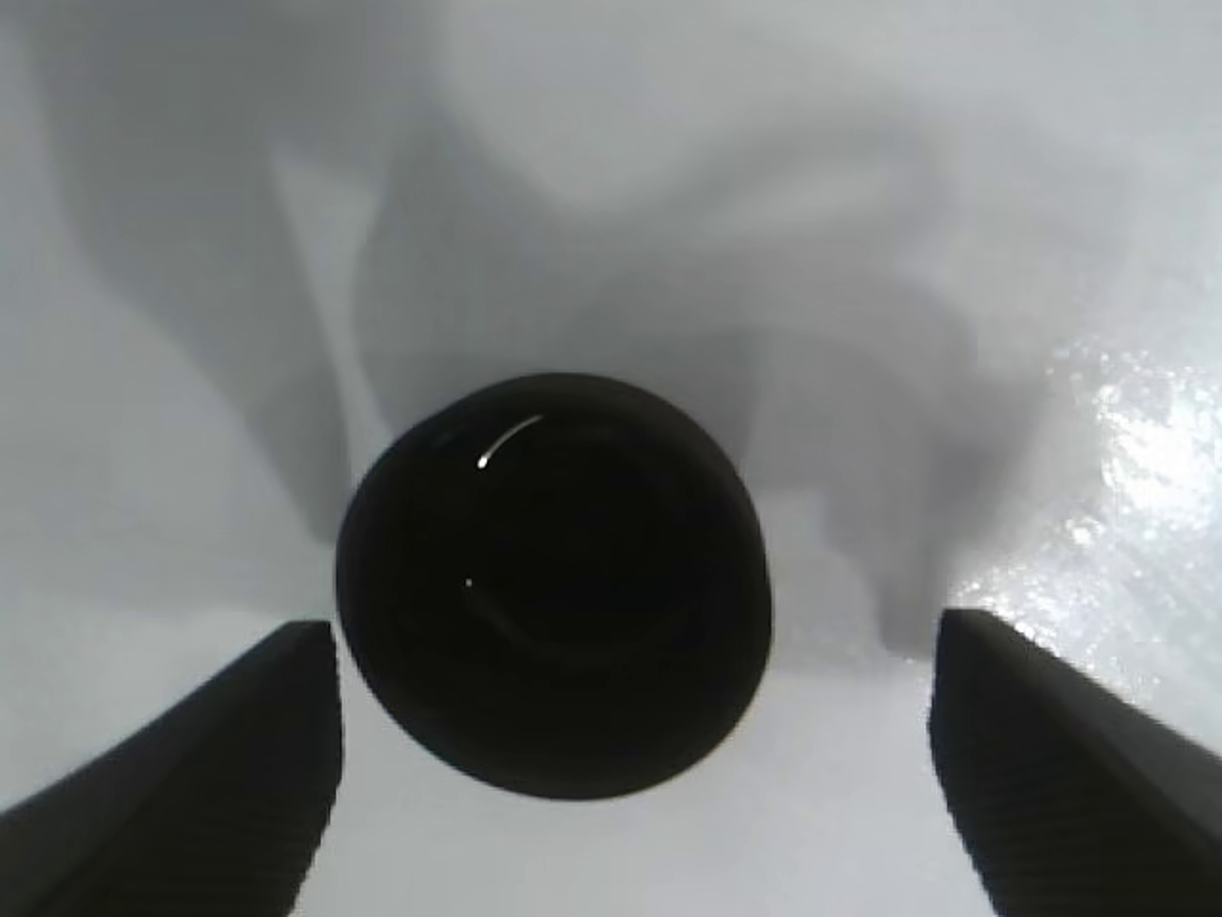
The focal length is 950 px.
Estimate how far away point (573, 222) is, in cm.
13.8
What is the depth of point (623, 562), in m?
0.141
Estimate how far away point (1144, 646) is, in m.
0.144
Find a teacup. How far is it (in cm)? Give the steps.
Position in the image: (556, 608)
Edges: (369, 687), (748, 497)
Span in the image = sqrt((748 - 369)^2 + (687 - 497)^2) = 424 px
Physical span: about 6.2 cm
Distance = focal length * physical span / span in the image = 950 * 6.2 / 424 = 13.9 cm
